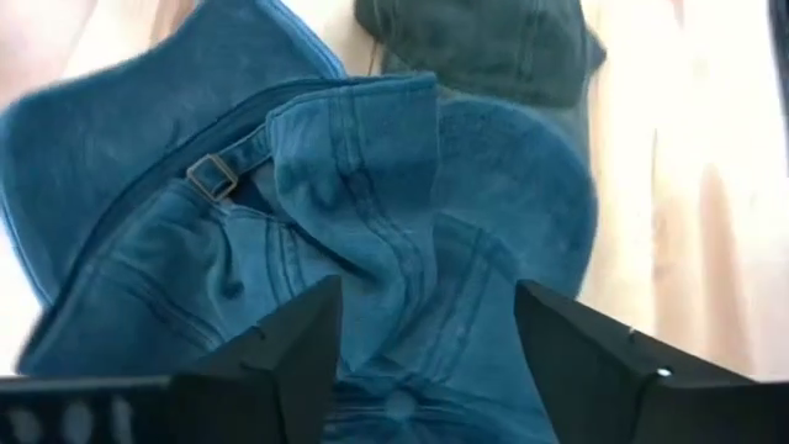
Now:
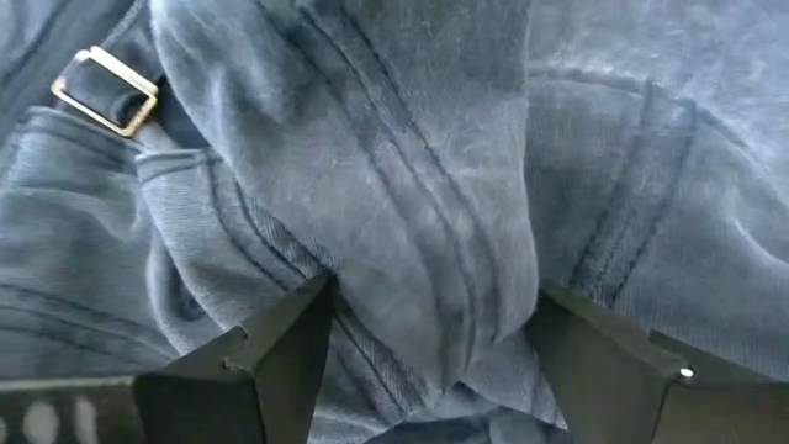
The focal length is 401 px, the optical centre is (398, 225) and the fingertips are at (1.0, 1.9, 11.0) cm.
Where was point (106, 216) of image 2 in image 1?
[193, 243]
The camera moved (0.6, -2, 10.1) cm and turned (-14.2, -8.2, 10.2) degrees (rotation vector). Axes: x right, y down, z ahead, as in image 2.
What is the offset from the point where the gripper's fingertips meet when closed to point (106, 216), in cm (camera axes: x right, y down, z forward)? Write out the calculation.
In image 1: (193, 243)
Lens distortion: small
With the camera's turn undone = (193, 243) rotated by (14.2, 8.2, -10.2) degrees = (257, 174)
Shift in x = 257 - 106 = 151 px
Pixels from centre = 257 - 398 = -141 px
Depth = (focal length * move right - pixels from centre * move ahead) / shift = (401 * 0.6 - (-141) * 10.1) / 151 = (240.6 - (-1424.1)) / 151 = 1664.7 / 151 = 11.0 cm
Right of the camera = (x - centre x) * depth / focal length = (106 - 398) * 11.0 / 401 = -8.0 cm
Down from the camera = (y - centre y) * depth / focal length = (216 - 225) * 11.0 / 401 = -0.2 cm
Offset = (right, down, depth) - fingertips = (-8.0, -0.2, 11.0) - (1.0, 1.9, 11.0) = (-9.0, -2.1, 0.0) cm
Would closing now pinch that exact spot? no
